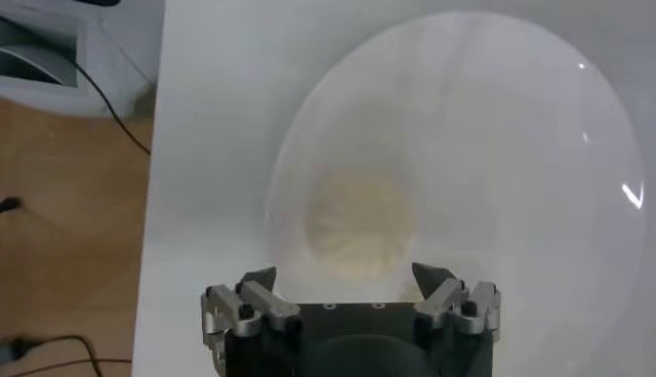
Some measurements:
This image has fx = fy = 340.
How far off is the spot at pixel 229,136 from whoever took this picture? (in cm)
25 cm or so.
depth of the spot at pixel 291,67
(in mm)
About 250 mm from the camera.
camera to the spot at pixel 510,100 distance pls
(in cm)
Estimated at 27 cm.
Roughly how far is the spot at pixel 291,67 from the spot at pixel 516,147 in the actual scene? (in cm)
Straight line: 19 cm.
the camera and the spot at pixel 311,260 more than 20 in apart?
no
